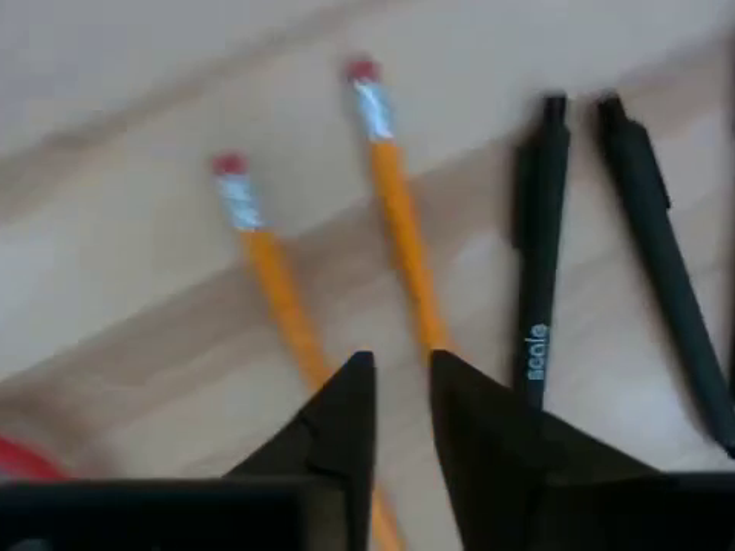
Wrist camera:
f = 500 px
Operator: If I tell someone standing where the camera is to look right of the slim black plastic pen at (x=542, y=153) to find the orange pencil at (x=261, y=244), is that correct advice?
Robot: no
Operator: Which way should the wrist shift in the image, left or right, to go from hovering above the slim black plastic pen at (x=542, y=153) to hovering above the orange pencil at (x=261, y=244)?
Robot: left
